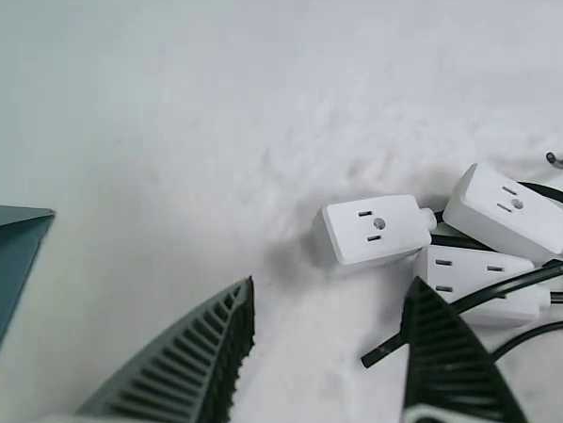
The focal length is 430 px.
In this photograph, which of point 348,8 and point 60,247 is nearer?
point 60,247

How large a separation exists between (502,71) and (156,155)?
18.0 centimetres

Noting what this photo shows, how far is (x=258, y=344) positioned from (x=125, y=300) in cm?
6.2

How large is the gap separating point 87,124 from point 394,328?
180 mm

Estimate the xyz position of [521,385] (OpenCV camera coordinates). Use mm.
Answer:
(94, 69, 173)

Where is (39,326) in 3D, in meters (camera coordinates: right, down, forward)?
(-0.106, 0.050, 0.187)

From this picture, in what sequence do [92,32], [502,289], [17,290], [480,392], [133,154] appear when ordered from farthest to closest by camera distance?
[92,32] → [133,154] → [17,290] → [502,289] → [480,392]

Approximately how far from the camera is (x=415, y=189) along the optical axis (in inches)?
7.92

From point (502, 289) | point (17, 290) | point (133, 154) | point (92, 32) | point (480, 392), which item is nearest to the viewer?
point (480, 392)

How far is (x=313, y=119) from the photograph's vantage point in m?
0.216

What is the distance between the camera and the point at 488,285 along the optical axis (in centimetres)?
16.4

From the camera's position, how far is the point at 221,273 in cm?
19.1

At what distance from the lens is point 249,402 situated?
174 mm

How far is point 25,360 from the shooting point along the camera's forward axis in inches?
7.17

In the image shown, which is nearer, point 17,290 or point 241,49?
point 17,290

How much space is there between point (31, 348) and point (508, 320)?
7.71 inches

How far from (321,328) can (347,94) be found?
0.117m

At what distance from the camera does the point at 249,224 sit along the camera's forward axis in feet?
0.652

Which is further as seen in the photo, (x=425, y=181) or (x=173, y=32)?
(x=173, y=32)

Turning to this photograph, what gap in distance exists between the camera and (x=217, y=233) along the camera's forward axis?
0.198 m

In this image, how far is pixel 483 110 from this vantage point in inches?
8.40

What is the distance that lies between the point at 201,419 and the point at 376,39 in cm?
21.1

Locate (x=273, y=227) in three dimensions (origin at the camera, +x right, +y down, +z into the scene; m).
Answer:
(-0.004, 0.007, 0.198)
